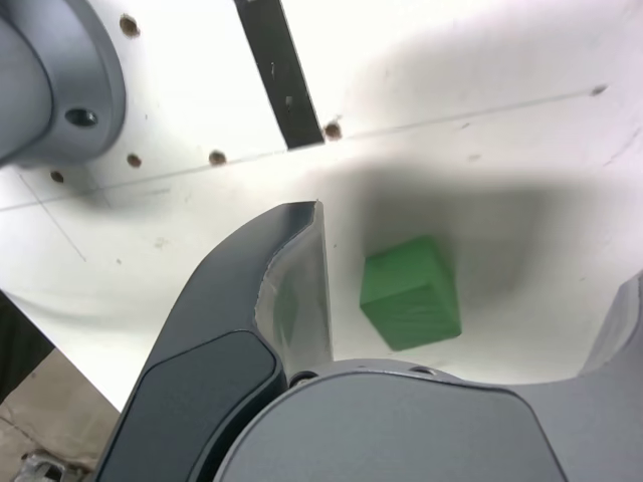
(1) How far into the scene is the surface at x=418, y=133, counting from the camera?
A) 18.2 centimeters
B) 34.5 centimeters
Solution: A
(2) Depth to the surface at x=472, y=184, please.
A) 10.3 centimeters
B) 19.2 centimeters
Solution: B
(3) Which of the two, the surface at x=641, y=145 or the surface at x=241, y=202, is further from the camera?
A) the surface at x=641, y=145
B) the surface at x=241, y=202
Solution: B
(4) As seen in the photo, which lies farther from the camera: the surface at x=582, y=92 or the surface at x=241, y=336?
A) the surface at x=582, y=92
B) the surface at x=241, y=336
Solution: A
